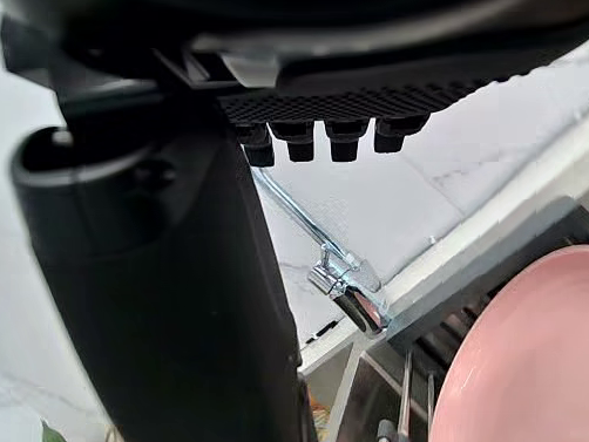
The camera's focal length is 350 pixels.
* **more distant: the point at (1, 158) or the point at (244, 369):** the point at (1, 158)
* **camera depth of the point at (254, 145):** 13 cm
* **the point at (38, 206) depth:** 5 cm
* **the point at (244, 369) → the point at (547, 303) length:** 27 cm
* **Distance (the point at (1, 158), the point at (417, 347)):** 77 cm
